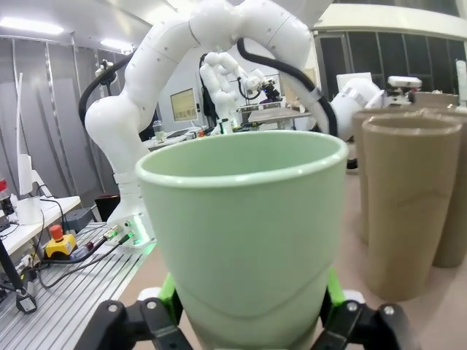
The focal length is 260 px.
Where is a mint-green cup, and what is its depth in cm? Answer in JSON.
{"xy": [245, 205], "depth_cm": 6.0}
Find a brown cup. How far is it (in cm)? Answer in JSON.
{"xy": [411, 149], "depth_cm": 14.6}
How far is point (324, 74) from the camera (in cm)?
564.3
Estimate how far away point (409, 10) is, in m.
4.256
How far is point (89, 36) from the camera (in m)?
3.337
